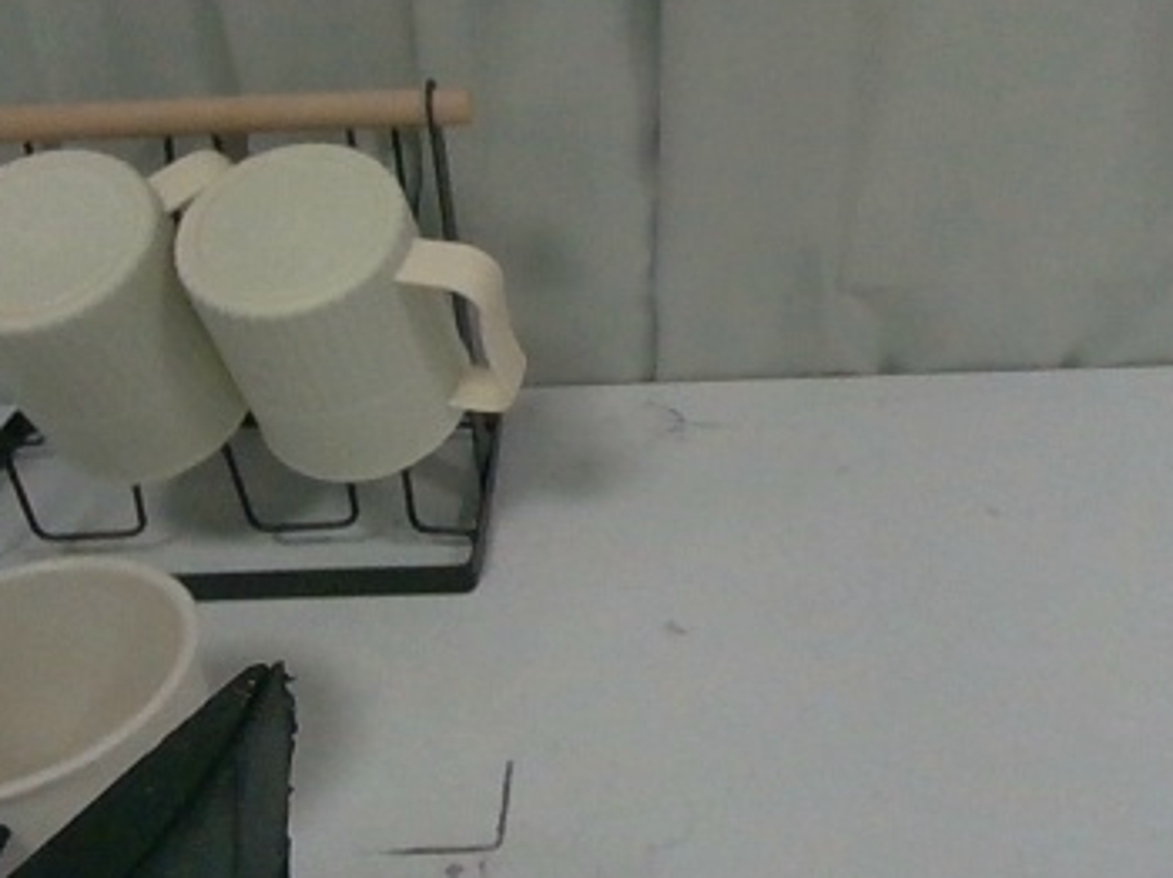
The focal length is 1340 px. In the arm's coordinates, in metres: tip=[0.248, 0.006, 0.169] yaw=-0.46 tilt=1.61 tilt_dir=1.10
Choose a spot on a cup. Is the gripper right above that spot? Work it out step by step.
Cup: at (8, 678)
Where the gripper would land: below the image
Error right in the image ≈ -0.212 m
Error up in the image ≈ 0.230 m
Image right, in the arm's axes = (cos(yaw), sin(yaw)) = (cos(-0.46), sin(-0.46)) = (0.896, -0.444)
Image up, in the arm's axes = (-sin(yaw), cos(yaw)) = (0.444, 0.896)
Move = error right × image right + error up × image up = -0.212 × (0.896, -0.444) + 0.230 × (0.444, 0.896) = (-0.088, 0.300) m
New position = tip + move = (0.248, 0.006) + (-0.088, 0.300) = (0.160, 0.306) m
Length of the move = √((-0.088)² + 0.300²) = 0.313 m
Lined up (within 0.02 m)? 0.313 ≥ 0.02, so no
